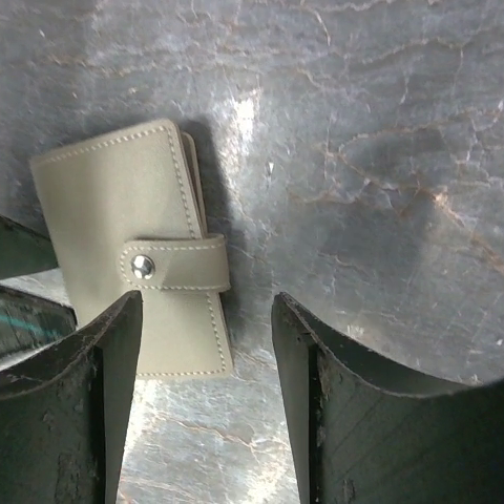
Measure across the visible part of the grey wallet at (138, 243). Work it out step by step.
True size: about 10.4 cm
Edge pixels: (106, 135), (179, 376)
Size in the image = sqrt((179 - 106)^2 + (376 - 135)^2) = 252 px
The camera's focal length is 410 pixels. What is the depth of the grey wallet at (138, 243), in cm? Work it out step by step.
Depth = focal length * true size / size in the image = 410 * 10.4 / 252 = 16.9 cm
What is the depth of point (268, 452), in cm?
19.3
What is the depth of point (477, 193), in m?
0.133
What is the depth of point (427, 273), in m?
0.145
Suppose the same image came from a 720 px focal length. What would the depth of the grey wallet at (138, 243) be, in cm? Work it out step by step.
Depth = focal length * true size / size in the image = 720 * 10.4 / 252 = 29.7 cm
